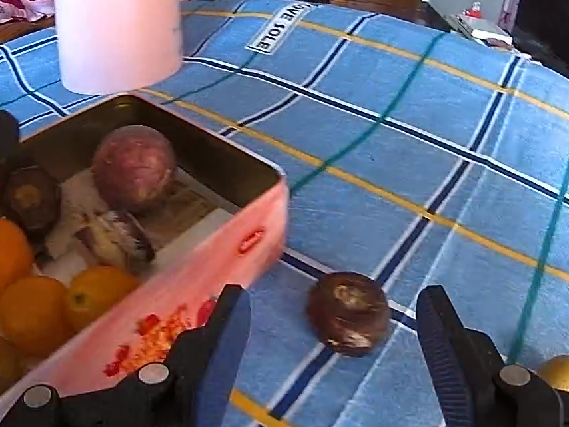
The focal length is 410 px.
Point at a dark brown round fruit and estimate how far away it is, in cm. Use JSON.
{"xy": [346, 302], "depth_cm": 16.8}
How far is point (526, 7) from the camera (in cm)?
175.0
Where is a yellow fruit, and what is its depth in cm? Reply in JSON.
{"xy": [98, 287], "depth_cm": 13.6}
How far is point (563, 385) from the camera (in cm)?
14.4
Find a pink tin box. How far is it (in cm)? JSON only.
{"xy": [246, 188], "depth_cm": 22.0}
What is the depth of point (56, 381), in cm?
10.3
